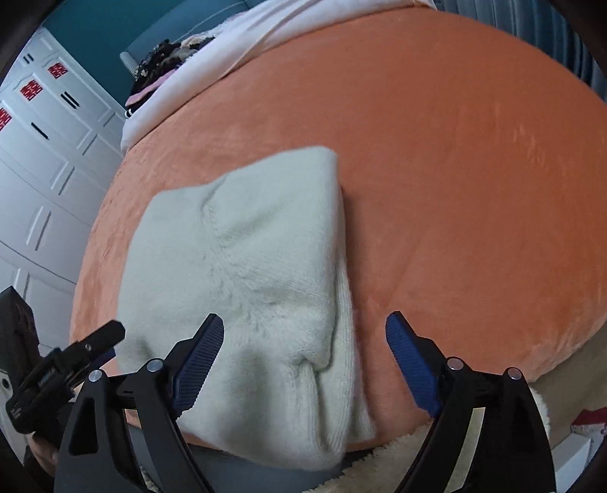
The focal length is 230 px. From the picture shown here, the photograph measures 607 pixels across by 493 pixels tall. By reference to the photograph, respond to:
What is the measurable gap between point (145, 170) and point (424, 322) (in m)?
0.810

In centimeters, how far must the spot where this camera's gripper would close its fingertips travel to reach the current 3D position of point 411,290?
11.6

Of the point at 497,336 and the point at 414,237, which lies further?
the point at 414,237

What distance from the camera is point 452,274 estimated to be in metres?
0.186

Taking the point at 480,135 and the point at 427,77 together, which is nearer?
the point at 480,135

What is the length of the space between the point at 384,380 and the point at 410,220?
0.511 ft

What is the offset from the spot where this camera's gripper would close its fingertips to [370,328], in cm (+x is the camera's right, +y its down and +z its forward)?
(5.6, 2.8, 6.9)

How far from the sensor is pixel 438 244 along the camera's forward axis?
20.0 cm

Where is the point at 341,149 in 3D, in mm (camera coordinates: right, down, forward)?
(47, -142, 289)

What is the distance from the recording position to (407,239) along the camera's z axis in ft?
0.705

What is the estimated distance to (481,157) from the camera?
210 millimetres

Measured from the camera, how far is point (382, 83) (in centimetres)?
32.4

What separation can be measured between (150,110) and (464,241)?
3.852 ft

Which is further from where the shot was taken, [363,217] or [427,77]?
[427,77]

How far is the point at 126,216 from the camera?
512mm

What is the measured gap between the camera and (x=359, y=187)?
10.11 inches

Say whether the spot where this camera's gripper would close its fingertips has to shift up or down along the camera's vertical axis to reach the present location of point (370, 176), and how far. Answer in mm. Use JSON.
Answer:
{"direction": "up", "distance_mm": 129}

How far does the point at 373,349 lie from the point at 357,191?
168mm

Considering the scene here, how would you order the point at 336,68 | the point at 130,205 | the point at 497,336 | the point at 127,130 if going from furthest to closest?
1. the point at 127,130
2. the point at 130,205
3. the point at 336,68
4. the point at 497,336

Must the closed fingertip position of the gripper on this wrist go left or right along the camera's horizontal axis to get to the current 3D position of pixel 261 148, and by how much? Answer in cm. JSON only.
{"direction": "left", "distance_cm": 7.5}

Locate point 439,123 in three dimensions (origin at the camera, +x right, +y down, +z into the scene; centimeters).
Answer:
(18.3, -18.2, 24.9)

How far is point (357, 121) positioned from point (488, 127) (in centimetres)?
20.1

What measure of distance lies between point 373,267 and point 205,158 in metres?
0.402

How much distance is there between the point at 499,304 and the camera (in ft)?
0.514

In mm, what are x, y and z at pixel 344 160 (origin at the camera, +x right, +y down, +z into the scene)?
(49, -122, 280)

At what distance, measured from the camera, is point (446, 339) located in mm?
168

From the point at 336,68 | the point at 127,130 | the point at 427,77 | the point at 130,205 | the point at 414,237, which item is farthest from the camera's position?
the point at 127,130
